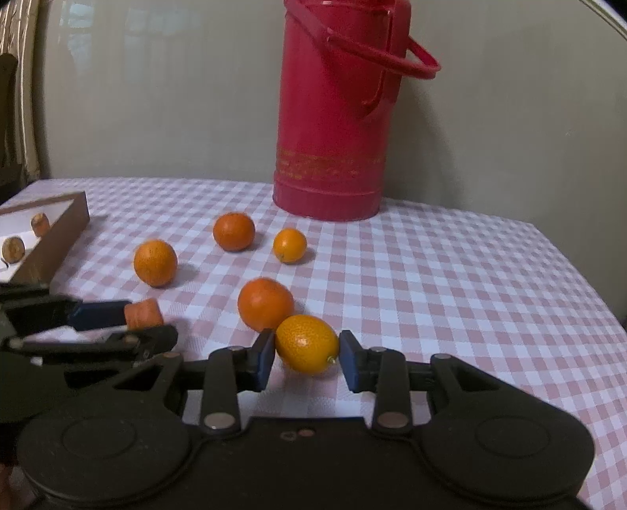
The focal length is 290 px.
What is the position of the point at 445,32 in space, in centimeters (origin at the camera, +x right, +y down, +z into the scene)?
(21.5, -36.2, 34.0)

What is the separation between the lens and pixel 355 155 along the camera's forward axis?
33.1 centimetres

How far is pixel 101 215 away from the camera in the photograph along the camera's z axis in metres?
0.344

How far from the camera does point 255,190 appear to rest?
0.443 m

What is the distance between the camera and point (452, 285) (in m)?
0.268

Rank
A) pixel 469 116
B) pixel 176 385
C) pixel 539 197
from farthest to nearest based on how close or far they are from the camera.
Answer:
1. pixel 539 197
2. pixel 469 116
3. pixel 176 385

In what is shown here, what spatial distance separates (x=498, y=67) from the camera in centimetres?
35.0

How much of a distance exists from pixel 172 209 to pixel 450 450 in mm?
406

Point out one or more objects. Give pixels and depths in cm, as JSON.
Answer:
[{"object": "oval yellow-orange fruit", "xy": [307, 344], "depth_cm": 13.4}]

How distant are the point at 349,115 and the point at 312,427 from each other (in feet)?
1.036

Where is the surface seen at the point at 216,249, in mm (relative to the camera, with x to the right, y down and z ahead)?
(-98, -6, 290)

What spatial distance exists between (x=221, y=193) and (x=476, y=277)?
36.5cm

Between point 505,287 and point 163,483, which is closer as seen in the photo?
point 163,483

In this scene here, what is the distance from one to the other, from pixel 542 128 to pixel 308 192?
1.505ft

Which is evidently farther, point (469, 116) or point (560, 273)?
point (469, 116)

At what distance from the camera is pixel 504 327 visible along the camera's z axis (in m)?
0.218

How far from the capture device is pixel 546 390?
6.10 inches

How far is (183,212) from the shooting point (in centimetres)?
36.1
